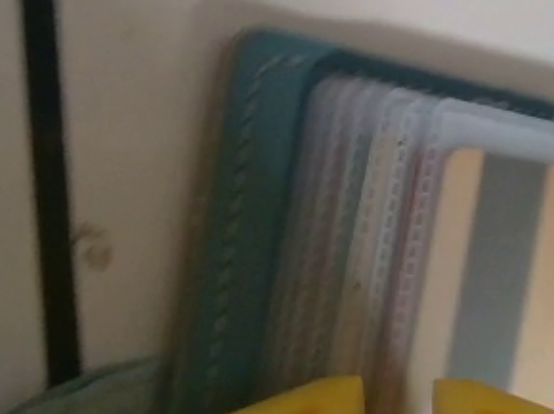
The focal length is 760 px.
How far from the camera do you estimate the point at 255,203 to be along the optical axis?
3.69 inches

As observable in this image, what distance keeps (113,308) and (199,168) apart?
0.062ft

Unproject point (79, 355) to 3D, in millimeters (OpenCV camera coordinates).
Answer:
(-22, 17, 92)

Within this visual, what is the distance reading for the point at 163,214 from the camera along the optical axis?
9.4cm

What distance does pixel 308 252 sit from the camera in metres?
0.10

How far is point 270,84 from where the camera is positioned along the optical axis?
0.09 m

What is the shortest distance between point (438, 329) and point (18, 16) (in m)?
0.06

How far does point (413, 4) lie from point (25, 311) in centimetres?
6.4

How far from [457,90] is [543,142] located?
15mm

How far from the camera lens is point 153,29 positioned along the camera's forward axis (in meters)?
0.09

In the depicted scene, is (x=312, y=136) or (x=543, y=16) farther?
(x=543, y=16)

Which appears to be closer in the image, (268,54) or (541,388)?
(268,54)

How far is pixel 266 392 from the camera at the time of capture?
3.83 inches

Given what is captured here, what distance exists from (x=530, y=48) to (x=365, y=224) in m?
0.05

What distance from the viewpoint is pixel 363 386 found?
99 millimetres

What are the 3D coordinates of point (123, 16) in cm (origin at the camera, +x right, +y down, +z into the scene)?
(-1.7, -2.2, 8.7)

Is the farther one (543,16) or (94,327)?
(543,16)

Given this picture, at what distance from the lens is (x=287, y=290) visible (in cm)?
9.6

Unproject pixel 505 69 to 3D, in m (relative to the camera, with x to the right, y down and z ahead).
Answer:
(0.036, -0.022, 0.116)

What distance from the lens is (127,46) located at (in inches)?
3.48

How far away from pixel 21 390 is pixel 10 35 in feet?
0.13
